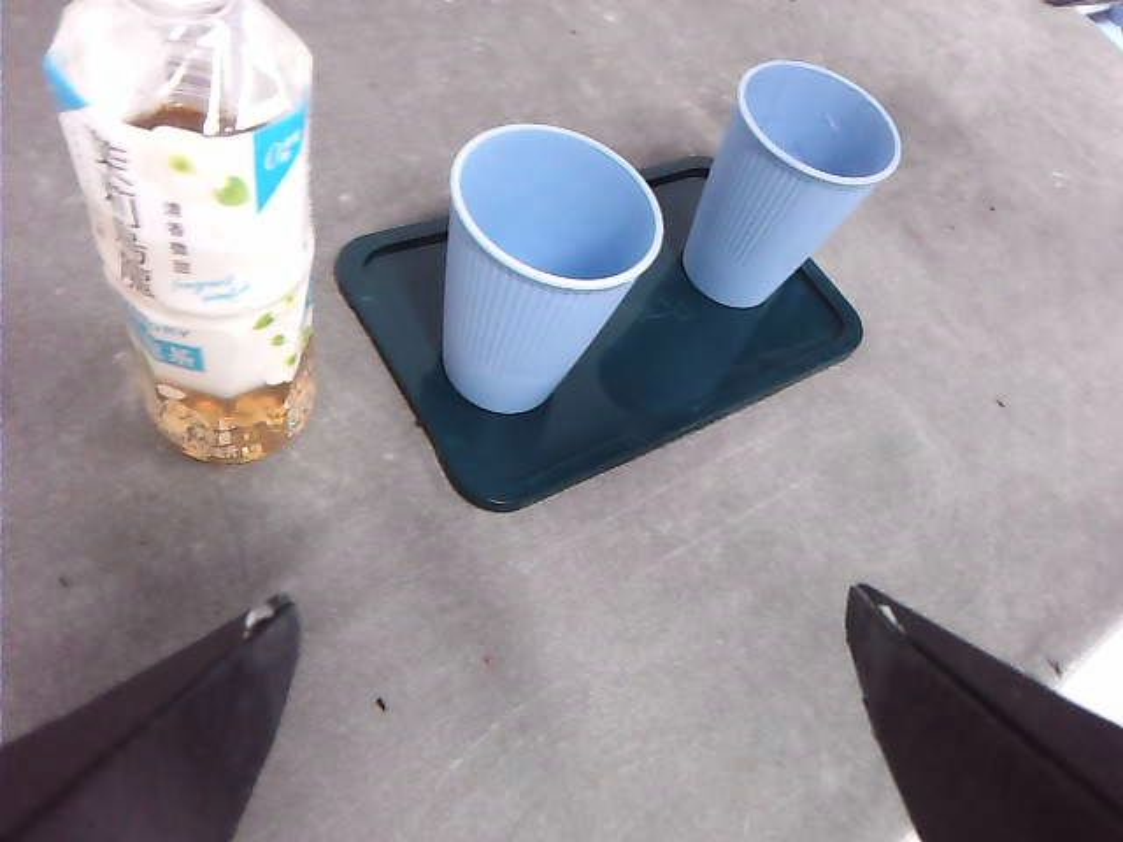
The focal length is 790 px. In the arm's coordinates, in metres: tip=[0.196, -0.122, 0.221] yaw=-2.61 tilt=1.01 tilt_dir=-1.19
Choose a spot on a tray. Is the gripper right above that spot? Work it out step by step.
Tray: pixel (529, 463)
Going straight down, the gripper lands at: (450, 836)
Gap right in the image ≈ 0.021 m
Gap up in the image ≈ 0.150 m
Image right, in the arm's axes = (cos(yaw), sin(yaw)) = (cos(-2.61), sin(-2.61)) = (-0.862, -0.507)
Image up, in the arm's axes = (-sin(yaw), cos(yaw)) = (0.507, -0.862)
Move = gap right · image right + gap up · image up = 0.021 · (-0.862, -0.507) + 0.150 · (0.507, -0.862) = (0.058, -0.140) m
New position = tip + move = (0.196, -0.122) + (0.058, -0.140) = (0.254, -0.262) m
Distance to move = √(0.058² + (-0.140)²) = 0.152 m
Lined up (within 0.02 m)? 0.152 ≥ 0.02, so no
